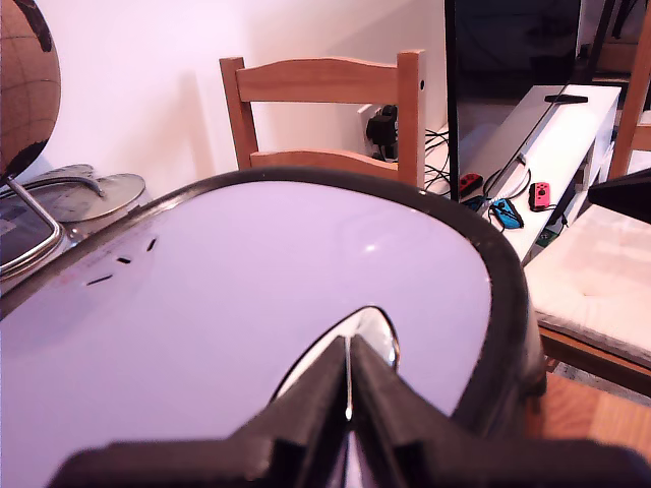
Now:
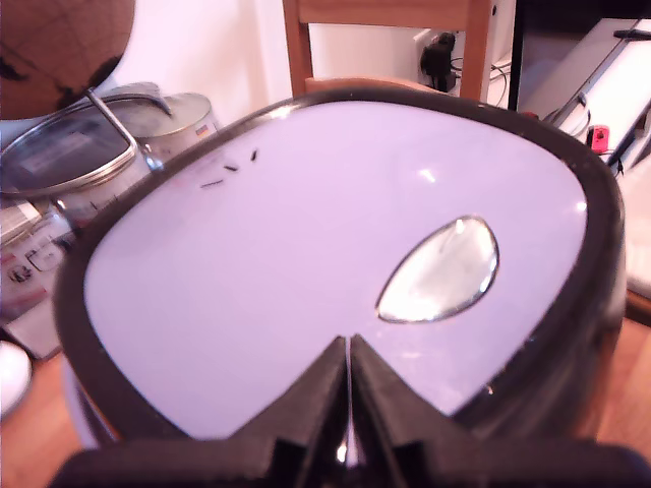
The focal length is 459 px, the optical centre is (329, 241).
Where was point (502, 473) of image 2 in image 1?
on the gripper
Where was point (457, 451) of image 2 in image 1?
on the gripper
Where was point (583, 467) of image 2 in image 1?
on the gripper
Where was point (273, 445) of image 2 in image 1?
on the gripper
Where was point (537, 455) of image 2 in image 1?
on the gripper
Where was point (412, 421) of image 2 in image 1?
on the gripper
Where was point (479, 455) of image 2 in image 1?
on the gripper
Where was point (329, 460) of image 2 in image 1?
on the gripper
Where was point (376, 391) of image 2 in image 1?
on the gripper
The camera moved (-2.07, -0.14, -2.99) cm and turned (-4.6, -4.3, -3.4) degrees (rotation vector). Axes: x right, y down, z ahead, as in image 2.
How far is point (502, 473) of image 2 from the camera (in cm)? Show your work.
Same point in image 1: it moves with the camera, so can't triangulate
Estimated depth ≈ 5.2 cm
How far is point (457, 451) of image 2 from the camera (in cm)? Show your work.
Same point in image 1: it moves with the camera, so can't triangulate
Estimated depth ≈ 5.5 cm
